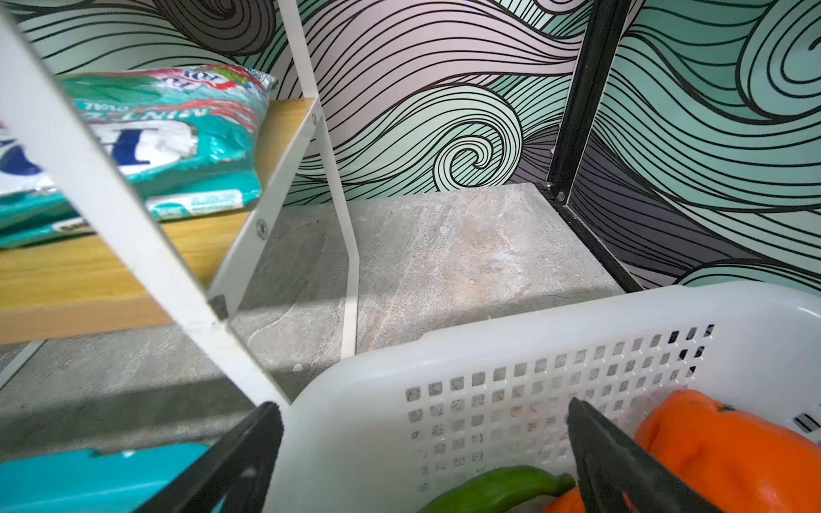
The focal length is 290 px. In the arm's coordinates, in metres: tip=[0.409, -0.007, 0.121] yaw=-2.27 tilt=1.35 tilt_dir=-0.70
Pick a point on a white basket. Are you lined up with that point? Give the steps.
White basket: pixel (488, 355)
Where the gripper would land if lowered straight down: (418, 489)
Error right in the image ≈ 0.031 m
Error up in the image ≈ 0.029 m
Image right, in the arm's axes = (cos(yaw), sin(yaw)) = (cos(-2.27), sin(-2.27)) = (-0.644, -0.765)
Image up, in the arm's axes = (-sin(yaw), cos(yaw)) = (0.765, -0.644)
Move = error right · image right + error up · image up = 0.031 · (-0.644, -0.765) + 0.029 · (0.765, -0.644) = (0.002, -0.042) m
Target = tip + move = (0.409, -0.007) + (0.002, -0.042) = (0.411, -0.049) m
Distance to move = √(0.002² + (-0.042)²) = 0.042 m
Lined up (within 0.02 m)? 0.042 ≥ 0.02, so no
